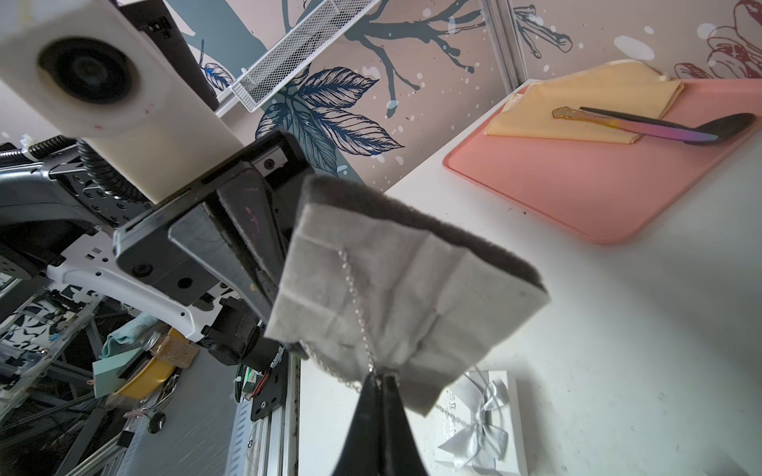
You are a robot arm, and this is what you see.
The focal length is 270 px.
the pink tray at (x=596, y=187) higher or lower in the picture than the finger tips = Higher.
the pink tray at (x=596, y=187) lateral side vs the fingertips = Right.
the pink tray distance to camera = 36.0 cm.
